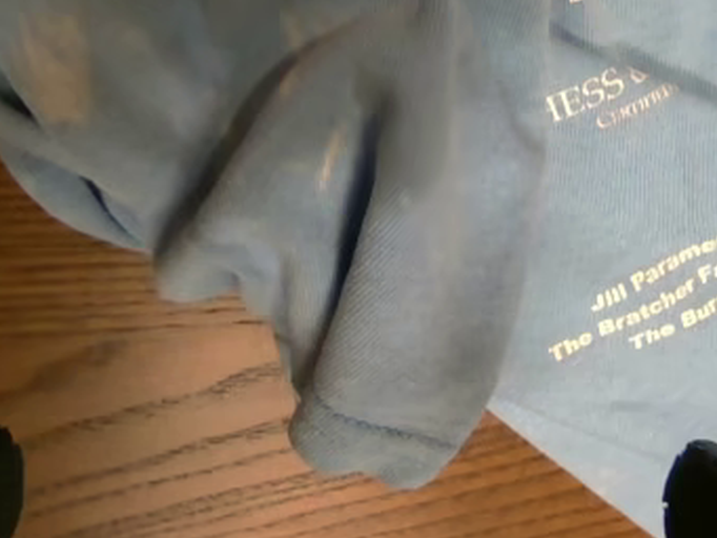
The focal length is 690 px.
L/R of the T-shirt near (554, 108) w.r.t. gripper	right
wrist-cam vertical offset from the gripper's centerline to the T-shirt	2.9 cm up
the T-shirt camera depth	15.2 cm
